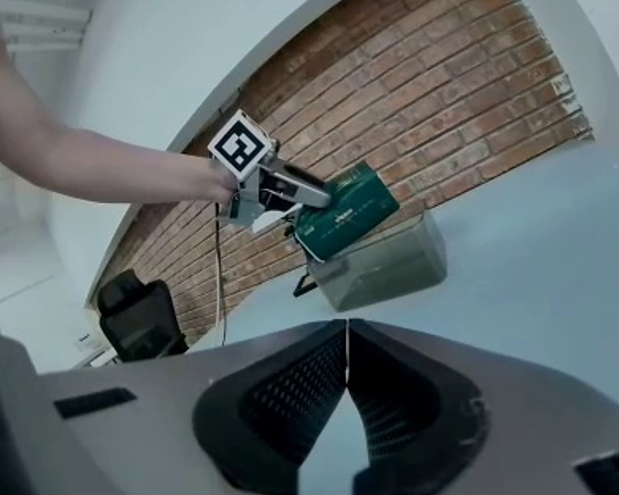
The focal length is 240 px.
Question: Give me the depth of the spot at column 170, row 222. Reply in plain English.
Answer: Close to 48.5 inches.

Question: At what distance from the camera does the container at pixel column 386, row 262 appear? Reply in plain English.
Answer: Roughly 13.0 inches.

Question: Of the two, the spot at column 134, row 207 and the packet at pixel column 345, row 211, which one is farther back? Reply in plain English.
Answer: The spot at column 134, row 207 sits farther back.

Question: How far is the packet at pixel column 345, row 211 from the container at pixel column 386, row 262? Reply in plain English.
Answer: roughly 3.8 inches

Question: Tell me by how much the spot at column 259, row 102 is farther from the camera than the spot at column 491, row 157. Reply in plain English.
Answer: Something like 9.5 inches.

